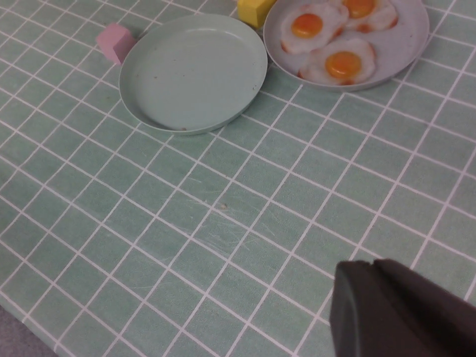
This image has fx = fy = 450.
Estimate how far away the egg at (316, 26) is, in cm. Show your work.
True span ~ 7.8 cm
Endpoints: (281, 32), (345, 22)
Span in the image = sqrt((345 - 281)**2 + (32 - 22)**2) = 65 px
Depth = focal length * true span / span in the image = 450 * 7.8 / 65 = 54.0 cm
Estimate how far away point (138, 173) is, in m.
0.532
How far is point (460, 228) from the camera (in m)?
0.417
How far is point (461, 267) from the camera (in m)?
0.402
